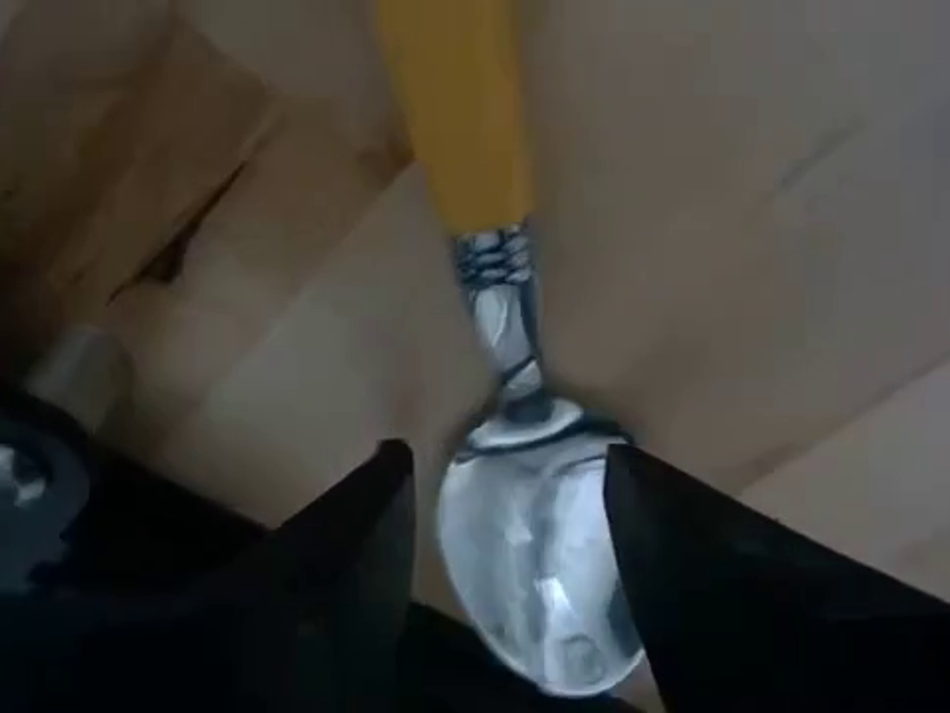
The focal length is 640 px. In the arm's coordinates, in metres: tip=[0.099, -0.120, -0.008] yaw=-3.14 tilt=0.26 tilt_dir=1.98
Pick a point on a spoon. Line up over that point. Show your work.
Spoon: pixel (535, 545)
Where the gripper would land: (512, 442)
Gap right in the picture ≈ 0.003 m
Gap up in the picture ≈ -0.017 m
Picture right, in the arm's axes = (cos(yaw), sin(yaw)) = (cos(-3.14), sin(-3.14)) = (-1.000, -0.002)
Picture up, in the arm's axes = (-sin(yaw), cos(yaw)) = (0.002, -1.000)
Move = gap right × picture right + gap up × picture up = 0.003 × (-1.000, -0.002) + (-0.017) × (0.002, -1.000) = (-0.003, 0.017) m
Goal = tip + move = (0.099, -0.120) + (-0.003, 0.017) = (0.096, -0.103) m
Length of the move = √((-0.003)² + 0.017²) = 0.017 m
Lined up before the move (within 0.02 m)? 0.017 < 0.02, so yes
